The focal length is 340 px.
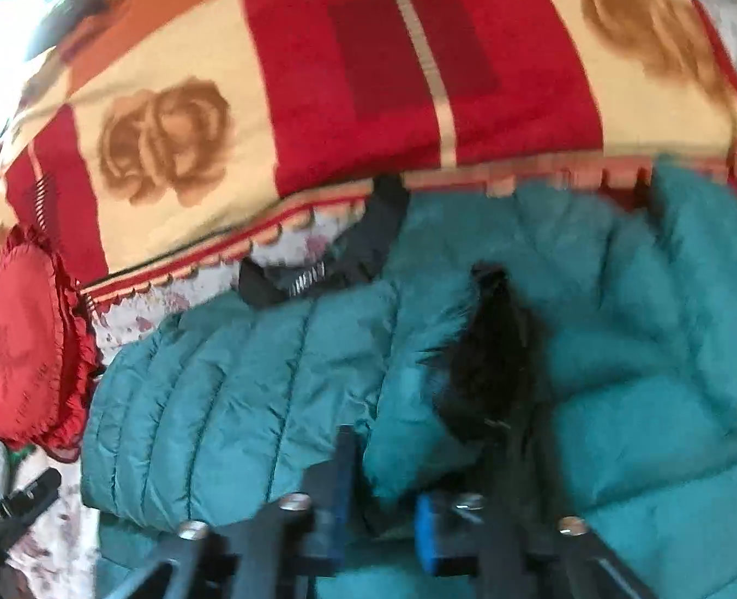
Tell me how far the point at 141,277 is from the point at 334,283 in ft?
0.86

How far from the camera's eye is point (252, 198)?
0.909ft

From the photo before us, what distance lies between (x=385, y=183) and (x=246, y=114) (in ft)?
0.48

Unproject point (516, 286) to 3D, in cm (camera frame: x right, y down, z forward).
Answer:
(7.9, -0.9, 16.8)

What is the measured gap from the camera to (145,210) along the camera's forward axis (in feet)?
1.01

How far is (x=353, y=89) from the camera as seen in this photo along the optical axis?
24.1 centimetres

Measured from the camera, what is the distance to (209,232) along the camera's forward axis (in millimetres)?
299

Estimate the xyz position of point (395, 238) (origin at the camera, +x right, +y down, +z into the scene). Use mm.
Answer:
(19, -45, 242)

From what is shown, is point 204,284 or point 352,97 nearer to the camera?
point 352,97

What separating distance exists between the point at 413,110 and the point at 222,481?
10.92 inches

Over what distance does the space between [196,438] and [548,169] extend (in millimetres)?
310

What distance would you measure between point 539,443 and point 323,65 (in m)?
0.31

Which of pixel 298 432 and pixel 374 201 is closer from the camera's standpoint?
pixel 298 432

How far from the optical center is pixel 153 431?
16.0 centimetres

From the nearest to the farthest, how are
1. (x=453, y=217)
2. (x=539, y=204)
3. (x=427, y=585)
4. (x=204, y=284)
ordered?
(x=427, y=585) < (x=539, y=204) < (x=453, y=217) < (x=204, y=284)

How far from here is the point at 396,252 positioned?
235 millimetres

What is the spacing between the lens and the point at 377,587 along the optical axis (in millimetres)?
88

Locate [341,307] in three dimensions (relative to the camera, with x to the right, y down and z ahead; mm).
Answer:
(-14, 4, 177)

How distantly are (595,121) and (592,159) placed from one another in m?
0.04

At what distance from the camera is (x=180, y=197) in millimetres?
294

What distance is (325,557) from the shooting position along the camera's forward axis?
0.06m

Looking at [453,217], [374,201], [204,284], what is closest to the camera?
[453,217]
